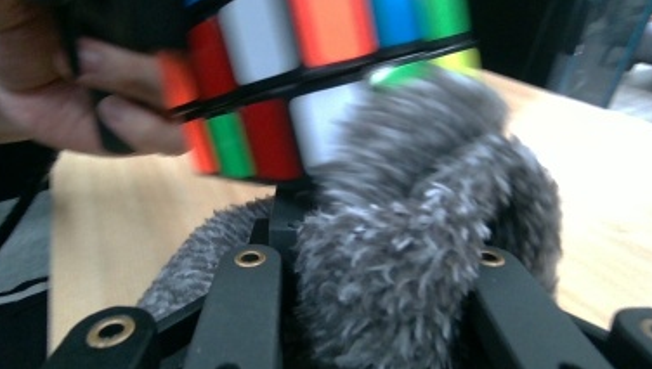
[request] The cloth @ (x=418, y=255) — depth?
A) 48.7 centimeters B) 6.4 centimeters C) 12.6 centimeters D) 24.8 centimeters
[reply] B)
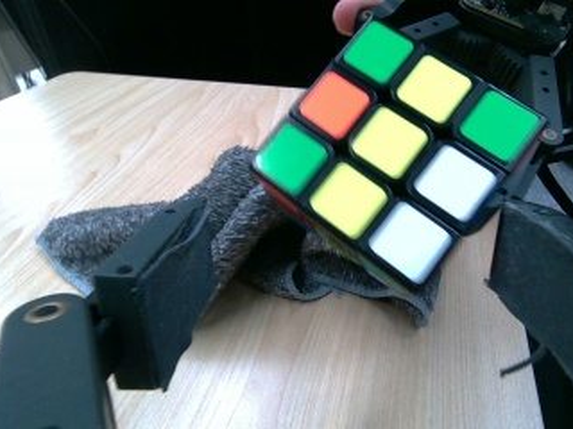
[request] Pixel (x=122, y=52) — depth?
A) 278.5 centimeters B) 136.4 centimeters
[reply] B)
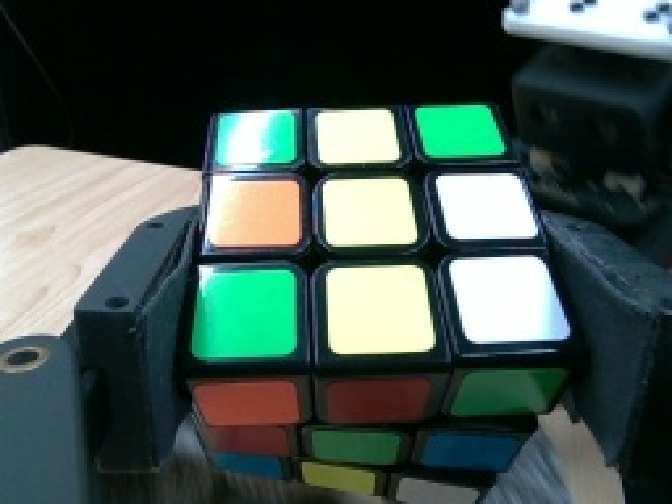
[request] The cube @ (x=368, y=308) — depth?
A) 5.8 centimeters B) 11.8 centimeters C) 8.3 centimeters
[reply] C)
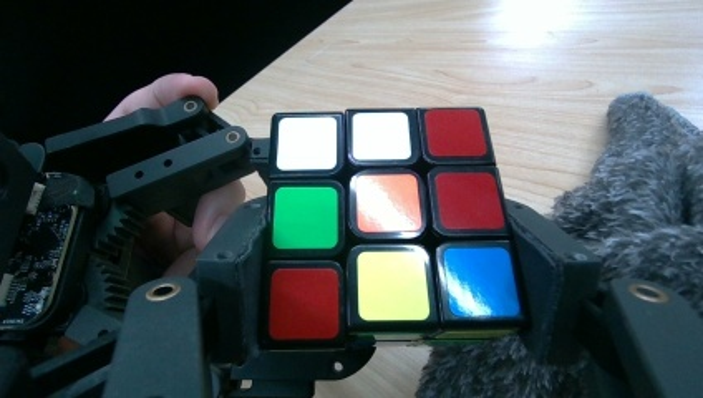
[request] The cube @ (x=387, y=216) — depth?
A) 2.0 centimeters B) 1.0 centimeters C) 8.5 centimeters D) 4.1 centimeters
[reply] C)
